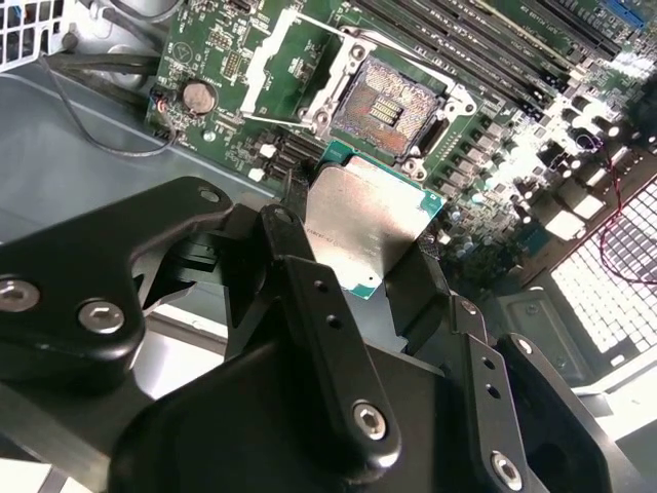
> I need to know: is the spot at (501, 287) nearer the camera than the cpu cover at (257, 74) is? (yes/no)
No
> camera to the spot at (235, 314) distance pls
Give it in cm.
10.8
> the depth at the spot at (471, 229)? Give it in cm.
32.4
> Need depth of the spot at (449, 275) from the camera. Give it in cm.
34.3
> Estimate depth: the spot at (485, 440). Give it in cm.
7.3
